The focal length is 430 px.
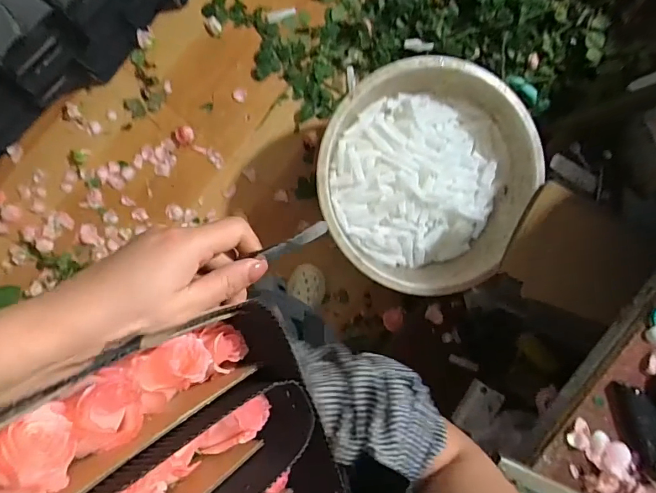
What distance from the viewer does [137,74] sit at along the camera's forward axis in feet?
4.22

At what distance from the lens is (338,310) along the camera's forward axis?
143.9cm

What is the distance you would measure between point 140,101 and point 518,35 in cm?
114.5

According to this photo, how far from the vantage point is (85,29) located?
39.32 inches

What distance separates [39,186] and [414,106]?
110.4cm

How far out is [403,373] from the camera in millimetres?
394

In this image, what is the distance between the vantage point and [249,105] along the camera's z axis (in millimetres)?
1348

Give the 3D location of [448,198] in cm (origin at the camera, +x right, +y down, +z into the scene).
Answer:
(31.3, -12.5, 112.6)

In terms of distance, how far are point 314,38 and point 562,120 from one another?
0.77 metres

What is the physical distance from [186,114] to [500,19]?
97.2 centimetres

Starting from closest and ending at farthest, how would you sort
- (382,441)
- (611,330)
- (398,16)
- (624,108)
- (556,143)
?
(382,441) < (611,330) < (624,108) < (556,143) < (398,16)

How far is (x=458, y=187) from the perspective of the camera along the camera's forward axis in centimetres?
116.3

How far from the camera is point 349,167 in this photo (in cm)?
112.1

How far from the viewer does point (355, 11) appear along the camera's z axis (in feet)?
4.39

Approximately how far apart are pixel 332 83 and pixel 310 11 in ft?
0.74

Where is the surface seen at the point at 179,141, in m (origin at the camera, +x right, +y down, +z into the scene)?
(-0.441, -0.311, 1.283)

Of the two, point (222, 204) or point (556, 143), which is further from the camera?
point (222, 204)

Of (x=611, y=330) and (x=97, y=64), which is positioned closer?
(x=611, y=330)

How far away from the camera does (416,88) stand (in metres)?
1.11

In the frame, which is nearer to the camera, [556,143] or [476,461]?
[476,461]

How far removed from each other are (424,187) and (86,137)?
1.00 m

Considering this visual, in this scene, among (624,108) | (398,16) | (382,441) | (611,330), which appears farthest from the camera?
(398,16)

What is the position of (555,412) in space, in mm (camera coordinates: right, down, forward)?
(324, 235, 614)
